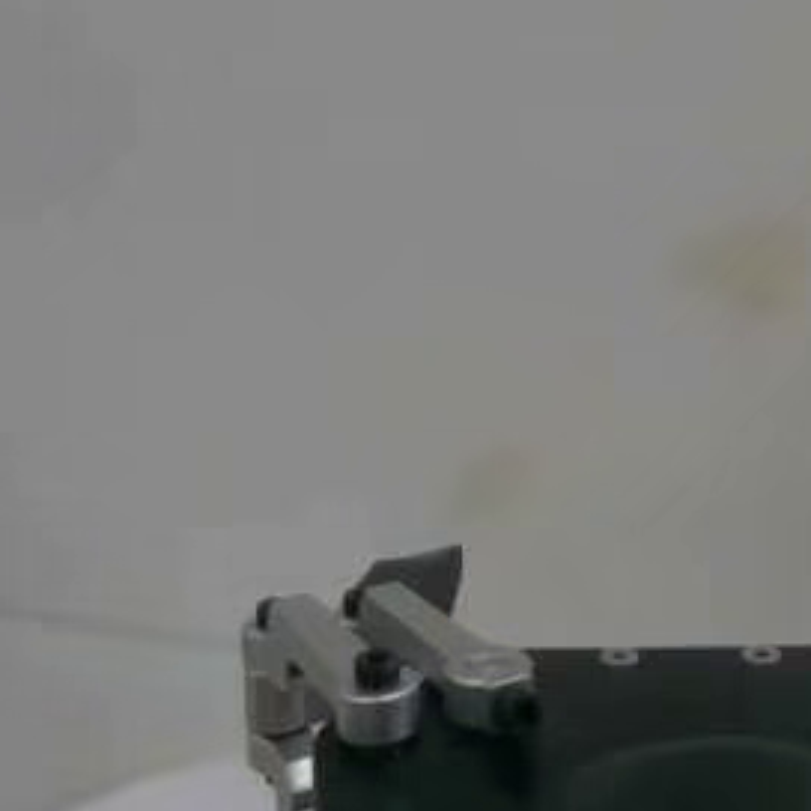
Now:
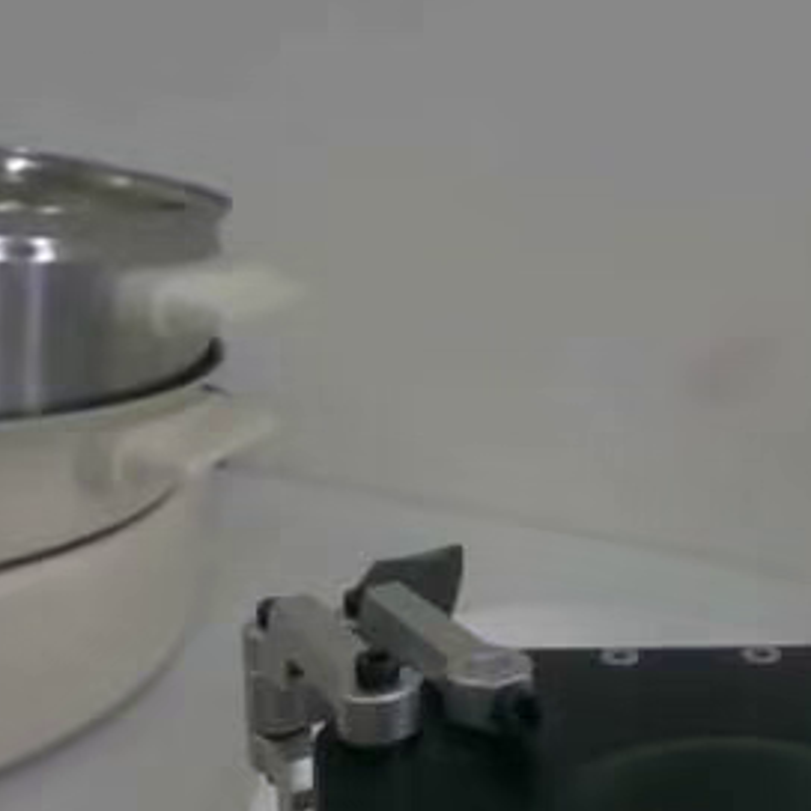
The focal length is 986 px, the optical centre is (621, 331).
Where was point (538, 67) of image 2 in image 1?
[289, 184]
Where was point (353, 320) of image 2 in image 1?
[89, 443]
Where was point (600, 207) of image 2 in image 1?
[354, 324]
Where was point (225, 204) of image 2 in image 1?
out of view
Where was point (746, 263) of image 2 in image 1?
[502, 380]
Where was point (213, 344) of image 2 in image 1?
out of view
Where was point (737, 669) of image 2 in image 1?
on the gripper
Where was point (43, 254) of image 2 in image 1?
out of view
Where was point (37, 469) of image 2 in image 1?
out of view
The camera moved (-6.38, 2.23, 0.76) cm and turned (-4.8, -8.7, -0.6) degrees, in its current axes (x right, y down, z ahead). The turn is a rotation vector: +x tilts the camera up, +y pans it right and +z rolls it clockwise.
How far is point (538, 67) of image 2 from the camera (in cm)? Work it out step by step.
Same point in image 1: (289, 184)
Lens distortion: small
Corrected for the turn = (289, 184) rotated by (4.8, 8.7, 0.6) degrees = (447, 103)
Parallax in x = 447 - 538 = -91 px
Pixels from centre = 447 - 621 = -174 px
Depth = (focal length * move right - pixels from centre * move ahead) / parallax = (986 * (-6.38) - (-174) * 0.76) / (-91) = (-6290.68 - (-132.24)) / (-91) = -6158.44 / (-91) = 67.7 cm
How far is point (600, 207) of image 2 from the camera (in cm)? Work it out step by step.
Same point in image 1: (354, 324)
Lens distortion: small
Corrected for the turn = (354, 324) rotated by (4.8, 8.7, 0.6) degrees = (509, 240)
Parallax in x = 509 - 600 = -91 px
Pixels from centre = 509 - 621 = -112 px
Depth = (focal length * move right - pixels from centre * move ahead) / parallax = (986 * (-6.38) - (-112) * 0.76) / (-91) = (-6290.68 - (-85.12)) / (-91) = -6205.56 / (-91) = 68.2 cm
